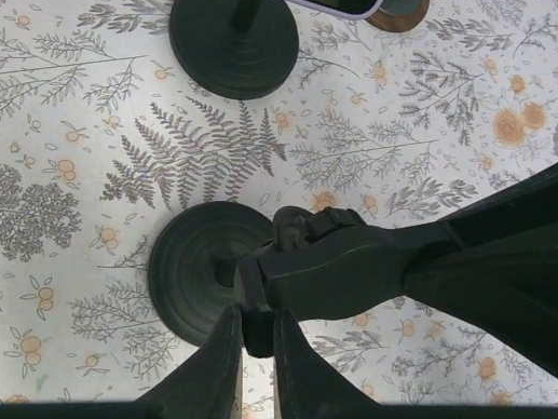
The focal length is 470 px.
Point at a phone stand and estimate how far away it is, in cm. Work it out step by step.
Position in the image: (232, 30)
Edges: (173, 48), (298, 48)
Apparent size = 298 - 173 = 125 px
Physical size ~ 10.8 cm
Depth = focal length * physical size / apparent size = 470 * 10.8 / 125 = 40.6 cm
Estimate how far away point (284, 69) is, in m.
0.40
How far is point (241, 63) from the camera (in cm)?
38.5
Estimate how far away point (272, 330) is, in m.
0.13
